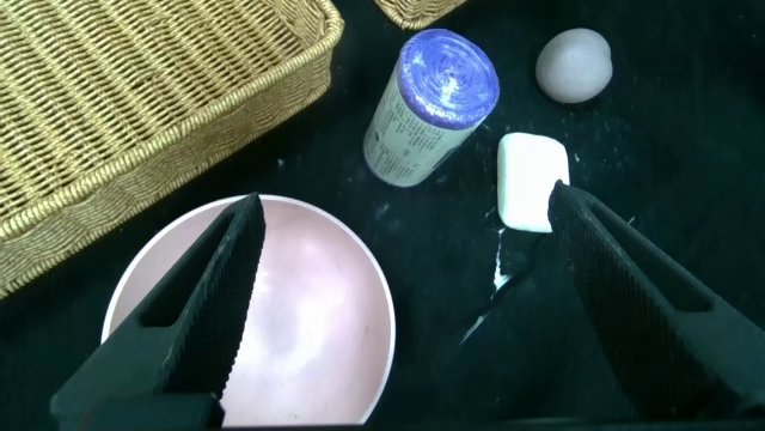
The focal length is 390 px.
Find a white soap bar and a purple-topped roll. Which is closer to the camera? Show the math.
White soap bar: at (532, 159), depth ≈ 33.5 cm
Purple-topped roll: at (442, 91), depth ≈ 22.0 cm
Compare the depths: 22.0 < 33.5
Closer: purple-topped roll
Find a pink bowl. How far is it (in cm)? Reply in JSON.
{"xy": [314, 358], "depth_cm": 26.8}
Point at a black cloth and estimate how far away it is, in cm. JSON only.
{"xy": [662, 139], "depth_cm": 40.3}
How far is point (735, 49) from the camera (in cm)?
46.7
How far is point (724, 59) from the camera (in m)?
0.46
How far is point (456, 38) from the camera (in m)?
0.23
